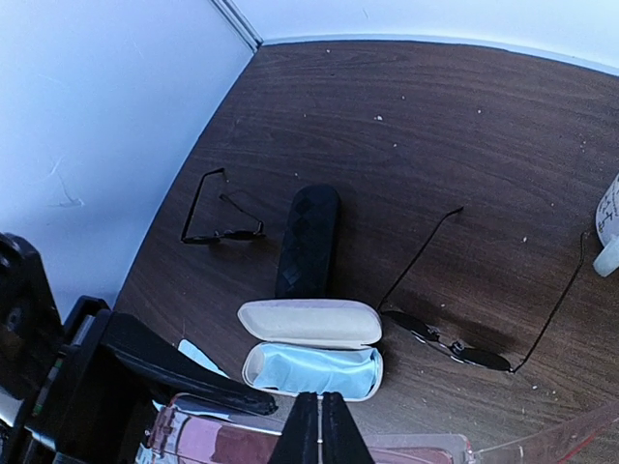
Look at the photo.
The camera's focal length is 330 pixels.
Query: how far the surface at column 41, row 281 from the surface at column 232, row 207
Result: Looks like 42.8 cm.
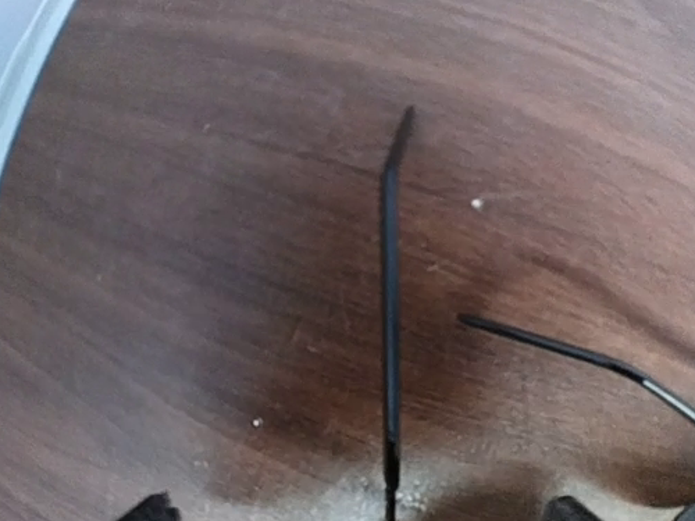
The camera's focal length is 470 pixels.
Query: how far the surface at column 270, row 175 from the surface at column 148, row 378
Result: Looks like 6.9 cm.
